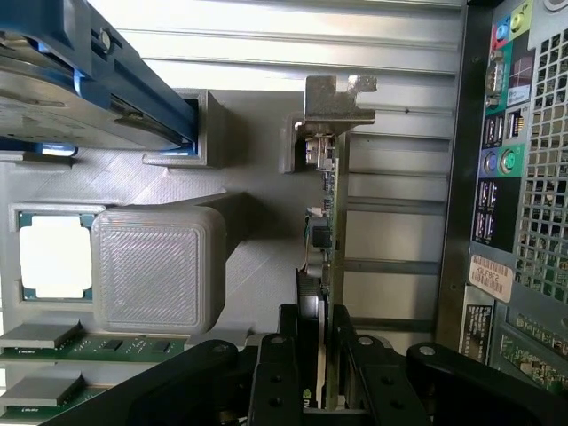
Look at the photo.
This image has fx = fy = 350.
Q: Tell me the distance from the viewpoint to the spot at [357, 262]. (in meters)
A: approx. 0.226 m
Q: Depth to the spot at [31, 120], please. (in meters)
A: approx. 0.130 m
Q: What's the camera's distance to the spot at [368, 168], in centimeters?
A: approx. 22.0 cm
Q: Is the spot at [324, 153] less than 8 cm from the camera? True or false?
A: false
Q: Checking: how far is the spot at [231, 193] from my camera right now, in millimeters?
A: approx. 211 mm
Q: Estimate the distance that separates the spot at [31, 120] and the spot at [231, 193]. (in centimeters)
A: approx. 10.5 cm
